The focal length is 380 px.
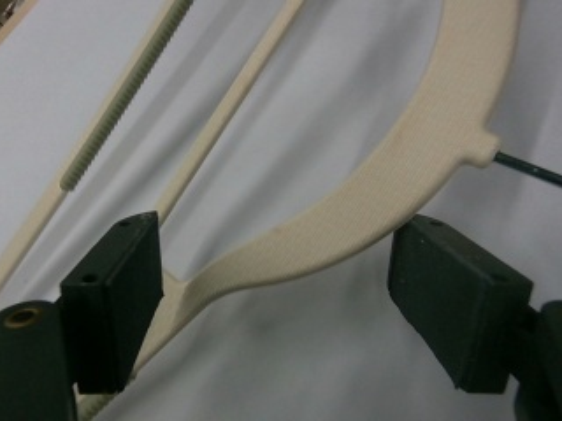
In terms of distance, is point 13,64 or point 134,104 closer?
point 134,104

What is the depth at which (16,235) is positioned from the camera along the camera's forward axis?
0.179m

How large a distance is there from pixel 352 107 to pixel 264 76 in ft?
0.155

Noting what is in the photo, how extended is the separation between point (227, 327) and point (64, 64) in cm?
22.3

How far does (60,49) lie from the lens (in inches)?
10.00

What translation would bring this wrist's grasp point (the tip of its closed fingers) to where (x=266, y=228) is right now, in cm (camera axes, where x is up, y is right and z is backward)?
(0.0, -0.5, -2.3)

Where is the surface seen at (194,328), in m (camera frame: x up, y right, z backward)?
(-0.039, -0.028, -0.121)

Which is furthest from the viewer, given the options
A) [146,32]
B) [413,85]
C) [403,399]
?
[146,32]

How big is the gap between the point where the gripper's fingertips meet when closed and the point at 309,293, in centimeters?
2.4

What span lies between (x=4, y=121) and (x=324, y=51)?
0.217 m

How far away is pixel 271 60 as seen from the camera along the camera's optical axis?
0.174m

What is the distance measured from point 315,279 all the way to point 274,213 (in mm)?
29

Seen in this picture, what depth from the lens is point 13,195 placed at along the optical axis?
19.8 centimetres

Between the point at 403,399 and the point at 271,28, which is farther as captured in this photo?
the point at 271,28

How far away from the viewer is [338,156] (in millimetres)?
140

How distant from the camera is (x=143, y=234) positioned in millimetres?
86

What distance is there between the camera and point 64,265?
0.161 meters

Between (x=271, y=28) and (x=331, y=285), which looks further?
(x=271, y=28)

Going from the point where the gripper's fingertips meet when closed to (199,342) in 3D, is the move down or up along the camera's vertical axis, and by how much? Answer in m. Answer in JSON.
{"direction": "down", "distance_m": 0.038}

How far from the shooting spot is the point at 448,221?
0.382 ft

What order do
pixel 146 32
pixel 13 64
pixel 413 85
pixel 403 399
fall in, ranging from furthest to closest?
pixel 13 64
pixel 146 32
pixel 413 85
pixel 403 399

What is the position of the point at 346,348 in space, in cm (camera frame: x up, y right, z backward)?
(-4.0, 1.9, -11.2)

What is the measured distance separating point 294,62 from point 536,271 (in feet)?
0.393

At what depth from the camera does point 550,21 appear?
139mm

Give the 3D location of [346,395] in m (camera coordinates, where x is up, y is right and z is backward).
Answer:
(-0.051, 0.018, -0.107)

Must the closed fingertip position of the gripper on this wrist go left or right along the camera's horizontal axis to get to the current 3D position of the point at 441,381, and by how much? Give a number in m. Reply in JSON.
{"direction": "right", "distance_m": 0.041}

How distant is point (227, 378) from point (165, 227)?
0.213 feet
